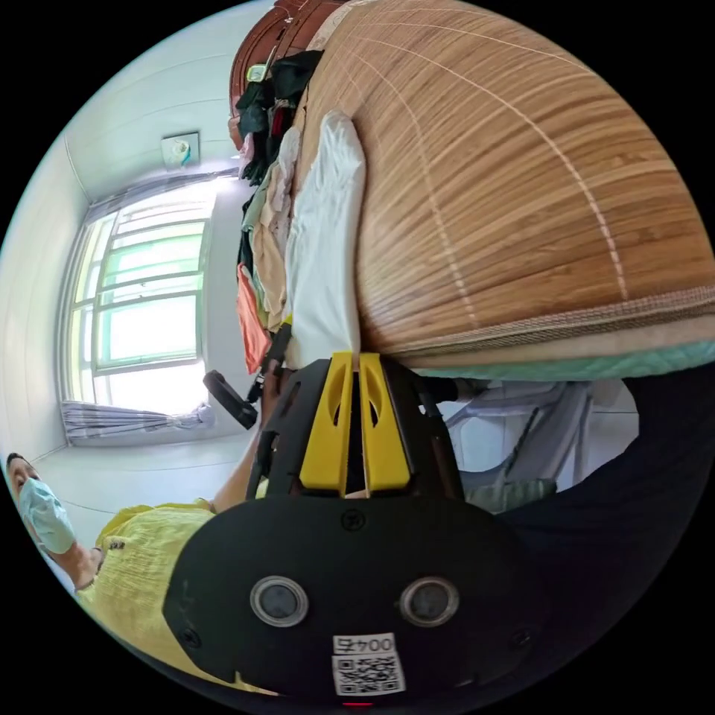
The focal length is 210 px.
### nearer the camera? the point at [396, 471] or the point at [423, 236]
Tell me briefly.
The point at [396, 471] is the nearer one.

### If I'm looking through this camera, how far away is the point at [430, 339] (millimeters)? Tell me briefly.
Looks like 126 millimetres.

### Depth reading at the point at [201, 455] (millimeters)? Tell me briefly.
That's 1387 millimetres.

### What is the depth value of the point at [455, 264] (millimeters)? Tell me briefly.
93 millimetres.

